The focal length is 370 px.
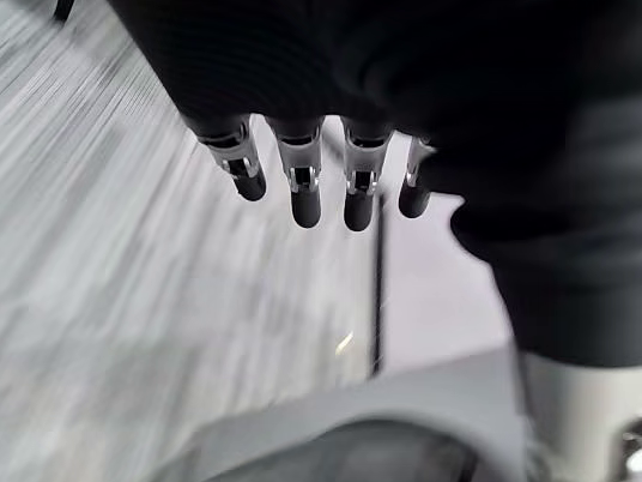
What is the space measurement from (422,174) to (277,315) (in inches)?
33.77

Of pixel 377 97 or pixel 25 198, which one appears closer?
pixel 377 97

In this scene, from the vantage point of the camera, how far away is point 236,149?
14.2cm

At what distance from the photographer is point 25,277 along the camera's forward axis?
1.910ft

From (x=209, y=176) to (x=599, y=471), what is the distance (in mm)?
914

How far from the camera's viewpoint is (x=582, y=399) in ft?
0.235

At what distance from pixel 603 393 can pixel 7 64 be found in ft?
2.992

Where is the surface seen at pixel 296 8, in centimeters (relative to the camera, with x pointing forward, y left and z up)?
(6.3, 0.4, 3.6)

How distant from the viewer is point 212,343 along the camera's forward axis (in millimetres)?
752

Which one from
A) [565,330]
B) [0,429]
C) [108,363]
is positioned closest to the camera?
[565,330]

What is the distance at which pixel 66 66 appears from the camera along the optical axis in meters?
0.766

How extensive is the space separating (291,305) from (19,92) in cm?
64.8

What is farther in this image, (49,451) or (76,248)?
(76,248)

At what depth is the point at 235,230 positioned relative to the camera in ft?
2.971

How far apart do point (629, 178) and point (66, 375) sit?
0.695 meters

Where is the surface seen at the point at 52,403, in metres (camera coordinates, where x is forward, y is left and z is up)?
(0.536, 0.383, -0.233)

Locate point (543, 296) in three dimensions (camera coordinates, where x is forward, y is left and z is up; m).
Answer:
(0.065, -0.041, -0.010)

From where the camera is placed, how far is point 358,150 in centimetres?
13.8

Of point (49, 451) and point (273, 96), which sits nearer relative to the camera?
point (273, 96)

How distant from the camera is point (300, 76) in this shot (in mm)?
78

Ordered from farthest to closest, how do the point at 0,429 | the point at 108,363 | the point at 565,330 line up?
the point at 108,363, the point at 0,429, the point at 565,330

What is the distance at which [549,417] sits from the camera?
3.15 inches
